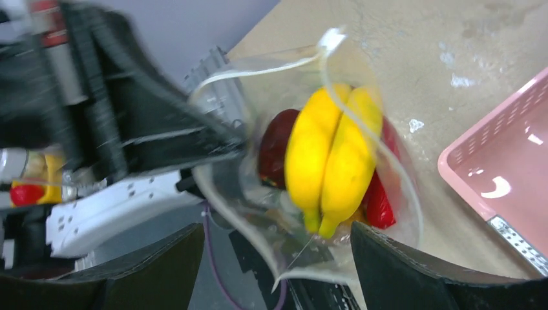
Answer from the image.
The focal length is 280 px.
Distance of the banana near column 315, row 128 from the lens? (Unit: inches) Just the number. 9.2
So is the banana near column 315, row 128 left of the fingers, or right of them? right
